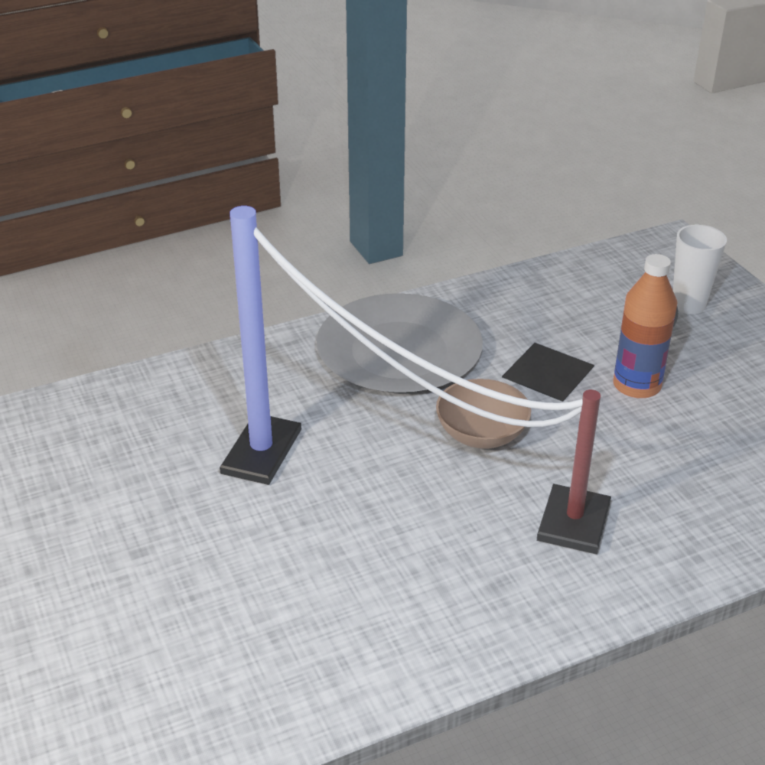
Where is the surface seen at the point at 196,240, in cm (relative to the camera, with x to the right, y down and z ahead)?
(-52.5, -40.2, 341.7)

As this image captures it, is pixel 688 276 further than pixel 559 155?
No

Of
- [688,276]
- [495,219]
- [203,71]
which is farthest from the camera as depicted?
[495,219]

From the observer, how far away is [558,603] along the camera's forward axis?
1.293m

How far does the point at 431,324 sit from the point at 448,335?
0.036 m

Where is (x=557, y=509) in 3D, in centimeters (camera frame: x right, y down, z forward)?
(20.0, 14.6, 138.3)

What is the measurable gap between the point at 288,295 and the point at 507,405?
1.745m

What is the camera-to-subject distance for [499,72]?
14.155 ft

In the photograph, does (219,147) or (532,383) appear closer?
(532,383)

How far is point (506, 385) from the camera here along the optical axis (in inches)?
59.98

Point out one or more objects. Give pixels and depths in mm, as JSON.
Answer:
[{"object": "plate", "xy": [410, 330], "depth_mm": 1676}, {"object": "cup", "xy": [696, 265], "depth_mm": 1657}]

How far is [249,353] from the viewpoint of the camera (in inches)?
53.99

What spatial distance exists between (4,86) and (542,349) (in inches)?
80.12

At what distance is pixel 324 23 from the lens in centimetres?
466.4

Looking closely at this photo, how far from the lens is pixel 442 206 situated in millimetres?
3572

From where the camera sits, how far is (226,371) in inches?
63.32

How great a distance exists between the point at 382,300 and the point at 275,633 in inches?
23.60

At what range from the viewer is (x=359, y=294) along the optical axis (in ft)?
10.517
